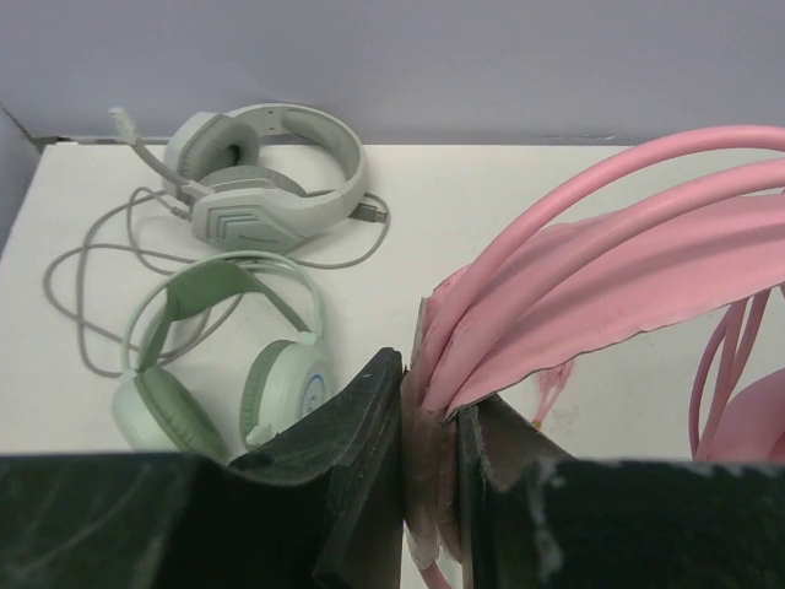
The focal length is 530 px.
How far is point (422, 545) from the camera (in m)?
0.116
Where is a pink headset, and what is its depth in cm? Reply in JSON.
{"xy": [568, 287], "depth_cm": 10.4}
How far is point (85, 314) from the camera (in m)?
0.540
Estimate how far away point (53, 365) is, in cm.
51.5
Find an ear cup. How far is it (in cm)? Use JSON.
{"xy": [243, 177], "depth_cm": 51.1}
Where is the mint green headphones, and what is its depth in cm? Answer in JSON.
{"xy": [160, 416], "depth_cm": 40.1}
